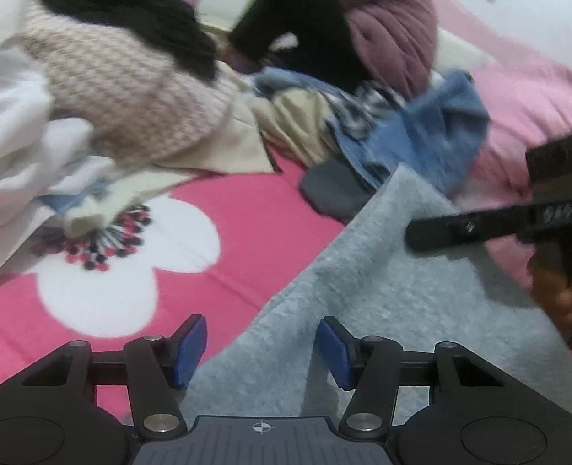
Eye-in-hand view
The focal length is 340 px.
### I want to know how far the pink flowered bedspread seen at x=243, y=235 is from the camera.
0.335 m

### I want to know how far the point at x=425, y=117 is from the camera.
0.470 m

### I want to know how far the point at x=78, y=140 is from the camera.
0.250 m

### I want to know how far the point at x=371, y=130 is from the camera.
0.487 m

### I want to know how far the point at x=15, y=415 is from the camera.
0.046 m

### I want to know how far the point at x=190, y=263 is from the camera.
0.280 m

